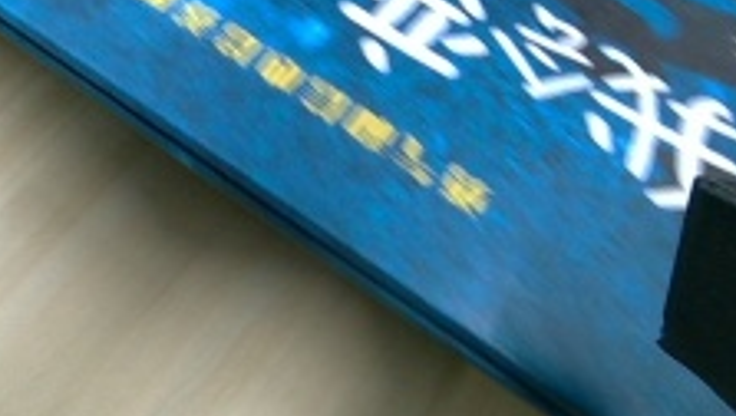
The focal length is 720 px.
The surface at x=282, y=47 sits 0.126 metres from the camera.
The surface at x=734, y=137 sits 0.153 metres from the camera.
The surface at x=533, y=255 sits 0.115 metres from the camera.
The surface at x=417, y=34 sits 0.140 metres from the camera.
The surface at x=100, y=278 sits 0.143 metres from the camera.
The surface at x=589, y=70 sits 0.151 metres from the camera.
